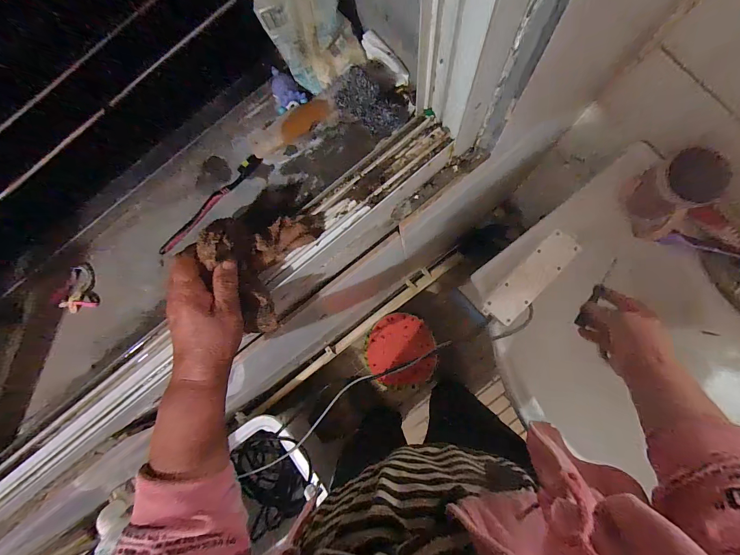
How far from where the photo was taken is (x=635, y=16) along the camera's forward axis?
449 mm

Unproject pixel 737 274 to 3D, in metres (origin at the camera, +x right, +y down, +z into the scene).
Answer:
(0.549, -0.004, 0.489)

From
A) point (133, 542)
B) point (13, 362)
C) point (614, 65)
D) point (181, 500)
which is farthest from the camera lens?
point (614, 65)

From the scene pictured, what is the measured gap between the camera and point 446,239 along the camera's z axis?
0.983 meters

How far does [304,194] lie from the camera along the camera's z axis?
16.55 inches

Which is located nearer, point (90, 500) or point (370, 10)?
point (370, 10)

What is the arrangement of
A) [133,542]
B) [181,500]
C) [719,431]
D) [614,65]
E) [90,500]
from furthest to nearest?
[90,500], [614,65], [719,431], [181,500], [133,542]

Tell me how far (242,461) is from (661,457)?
3.227 feet

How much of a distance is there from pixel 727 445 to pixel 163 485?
55.1 centimetres

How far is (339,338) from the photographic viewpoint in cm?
102.7

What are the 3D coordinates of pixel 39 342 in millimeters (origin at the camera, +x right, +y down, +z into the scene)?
(-489, 96, 481)

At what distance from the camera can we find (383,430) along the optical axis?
3.691 feet

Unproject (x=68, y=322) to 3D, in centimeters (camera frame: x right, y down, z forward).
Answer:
(-39.2, 5.8, 42.4)

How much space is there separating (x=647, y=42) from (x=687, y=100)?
10.0 cm

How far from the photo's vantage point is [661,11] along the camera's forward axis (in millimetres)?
426

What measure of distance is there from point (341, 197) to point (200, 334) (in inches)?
8.38

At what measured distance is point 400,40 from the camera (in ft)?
1.207

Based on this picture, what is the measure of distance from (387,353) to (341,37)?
0.879 m

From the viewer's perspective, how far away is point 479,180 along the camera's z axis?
89.7 cm

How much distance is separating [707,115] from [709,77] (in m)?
0.050

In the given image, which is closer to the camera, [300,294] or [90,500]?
[300,294]

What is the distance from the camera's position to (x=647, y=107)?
507 millimetres

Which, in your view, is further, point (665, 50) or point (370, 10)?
point (665, 50)
